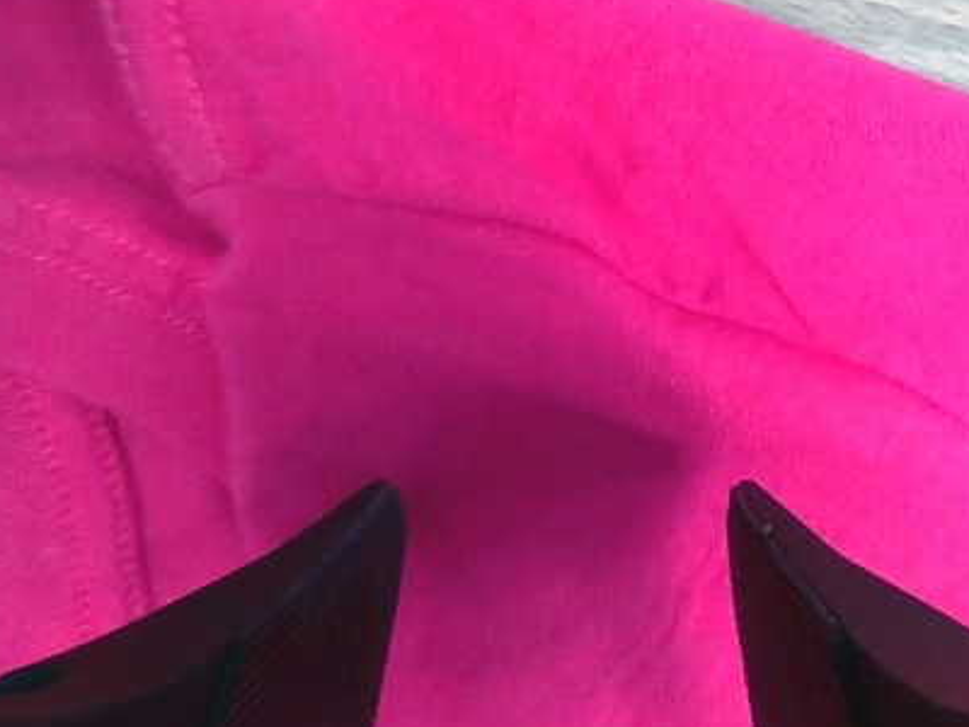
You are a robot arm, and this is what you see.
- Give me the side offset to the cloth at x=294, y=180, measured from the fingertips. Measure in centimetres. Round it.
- 4 cm to the left
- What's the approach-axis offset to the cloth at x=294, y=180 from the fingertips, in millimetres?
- 32 mm
